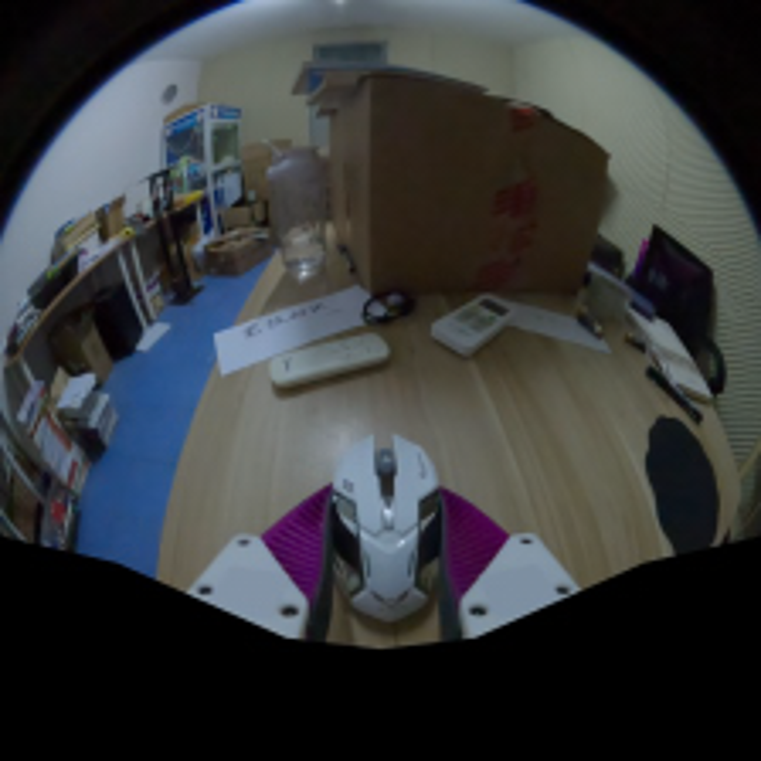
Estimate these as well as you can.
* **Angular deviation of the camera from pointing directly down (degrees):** 46 deg
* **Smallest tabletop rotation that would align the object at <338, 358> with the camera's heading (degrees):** 67 deg
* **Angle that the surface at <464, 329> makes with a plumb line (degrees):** 88 deg
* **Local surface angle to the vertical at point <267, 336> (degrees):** 89 deg
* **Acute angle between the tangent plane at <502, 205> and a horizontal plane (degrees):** 89 deg
